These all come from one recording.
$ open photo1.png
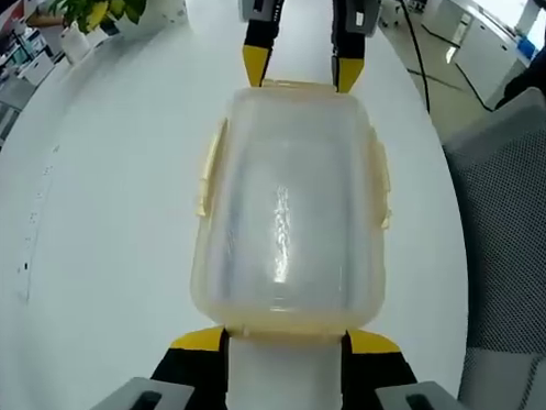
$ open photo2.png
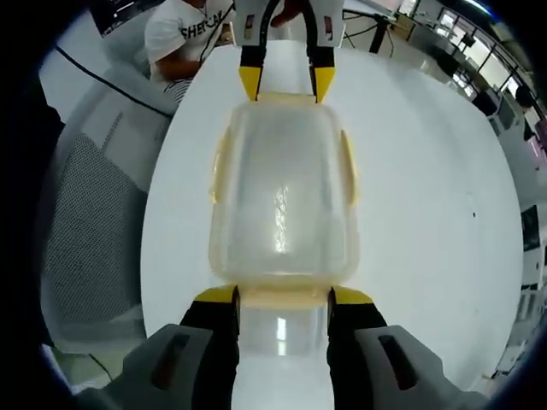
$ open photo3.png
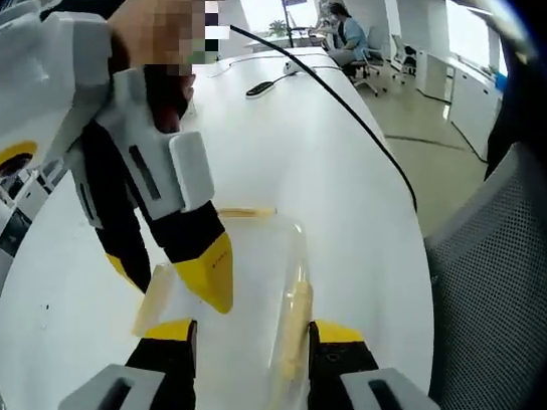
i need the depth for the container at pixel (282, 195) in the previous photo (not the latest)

about 7.3 inches

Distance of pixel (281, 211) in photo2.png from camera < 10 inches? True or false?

true

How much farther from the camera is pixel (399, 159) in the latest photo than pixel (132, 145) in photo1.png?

53.0 inches

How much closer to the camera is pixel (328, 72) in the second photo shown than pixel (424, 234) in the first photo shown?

2.2 inches

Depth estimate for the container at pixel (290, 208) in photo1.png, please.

about 7.2 inches

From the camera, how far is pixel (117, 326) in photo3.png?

about 7.0 inches

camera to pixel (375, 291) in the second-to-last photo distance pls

about 7.2 inches

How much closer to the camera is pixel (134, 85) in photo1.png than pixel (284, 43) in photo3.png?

77.3 inches

